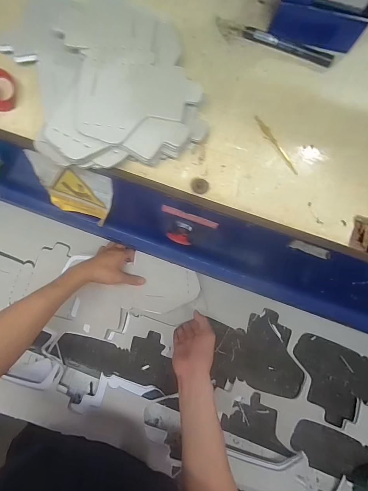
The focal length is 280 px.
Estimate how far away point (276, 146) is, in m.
0.39
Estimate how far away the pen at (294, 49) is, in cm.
44.1
